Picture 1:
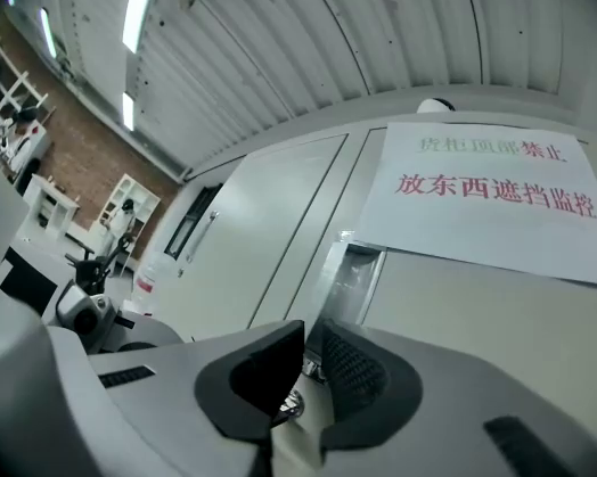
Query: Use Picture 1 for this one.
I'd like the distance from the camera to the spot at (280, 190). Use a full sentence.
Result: From where the picture was taken, the spot at (280, 190) is about 22.7 cm away.
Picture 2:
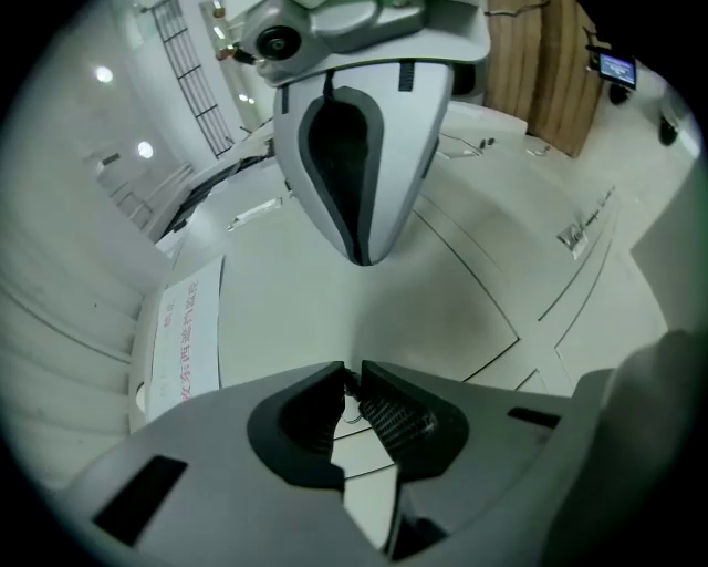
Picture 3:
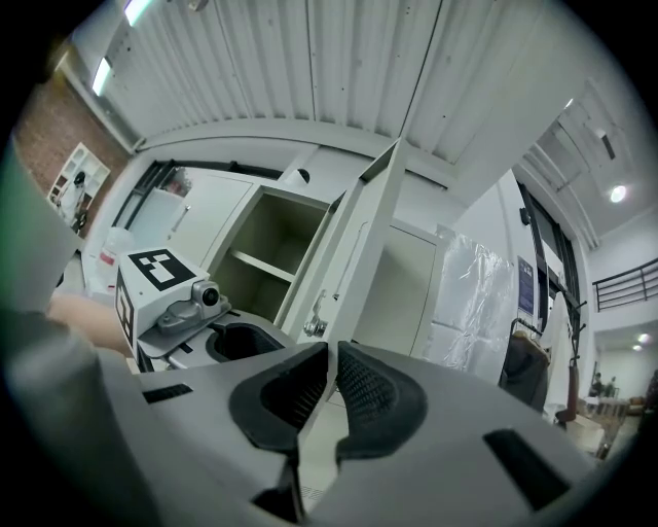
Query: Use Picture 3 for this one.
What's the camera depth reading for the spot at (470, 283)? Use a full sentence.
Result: The spot at (470, 283) appears at a camera distance of 39.4 cm.
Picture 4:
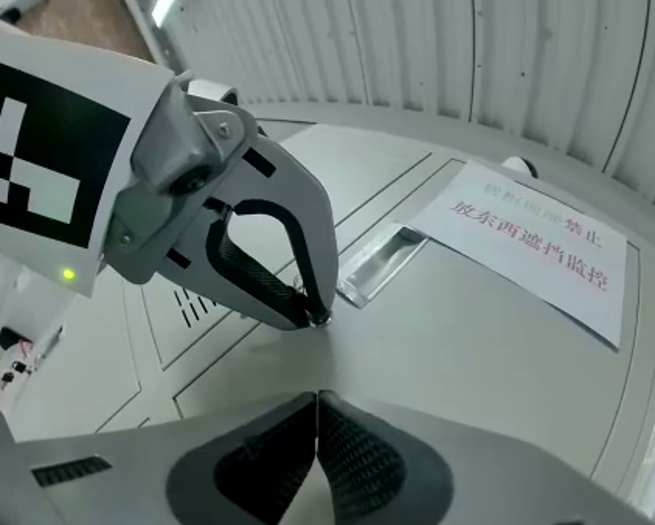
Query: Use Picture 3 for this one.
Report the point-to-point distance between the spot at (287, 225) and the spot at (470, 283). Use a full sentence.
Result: distance from the spot at (287, 225) to the spot at (470, 283) is roughly 73.7 cm
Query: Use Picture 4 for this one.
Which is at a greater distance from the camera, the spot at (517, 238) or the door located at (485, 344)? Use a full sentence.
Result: In terms of distance to the camera, between the spot at (517, 238) and the door located at (485, 344) the larger belongs to the spot at (517, 238).
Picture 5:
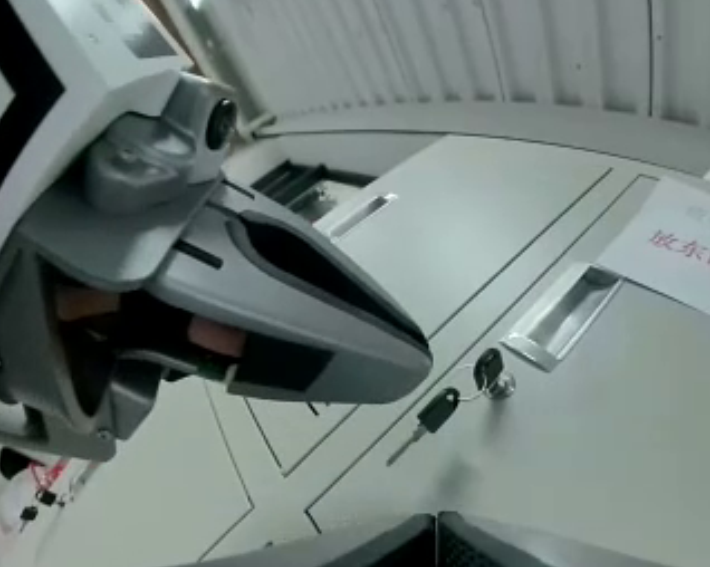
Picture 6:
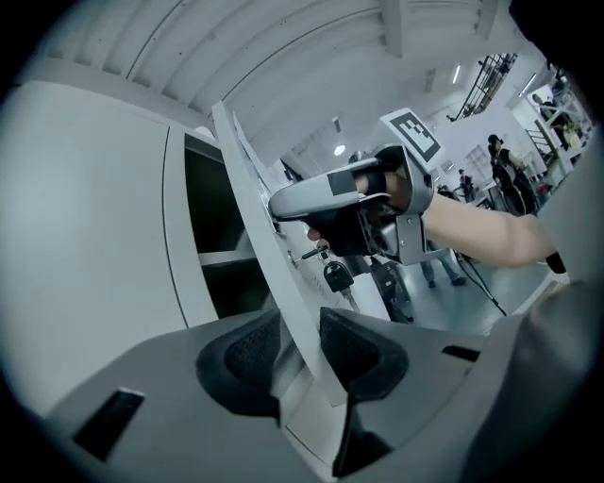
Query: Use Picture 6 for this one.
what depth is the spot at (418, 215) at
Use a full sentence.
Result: The distance from the camera to the spot at (418, 215) is 11.0 cm.
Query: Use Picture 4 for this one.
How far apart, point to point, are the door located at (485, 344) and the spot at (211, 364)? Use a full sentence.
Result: The distance from the door located at (485, 344) to the spot at (211, 364) is 21.6 cm.
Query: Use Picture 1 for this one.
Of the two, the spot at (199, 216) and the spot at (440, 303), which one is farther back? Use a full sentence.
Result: Comparing the spot at (199, 216) with the spot at (440, 303), the object at greater depth is the spot at (199, 216).
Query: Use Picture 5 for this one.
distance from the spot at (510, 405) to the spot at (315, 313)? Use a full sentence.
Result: The distance separating the spot at (510, 405) and the spot at (315, 313) is roughly 14.0 cm.
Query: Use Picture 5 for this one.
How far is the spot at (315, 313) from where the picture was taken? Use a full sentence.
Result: The distance between the lens and the spot at (315, 313) is 10.3 cm.
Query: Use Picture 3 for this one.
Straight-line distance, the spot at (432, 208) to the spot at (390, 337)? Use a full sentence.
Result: In the real scene, the spot at (432, 208) and the spot at (390, 337) are separated by 105.1 cm, point to point.
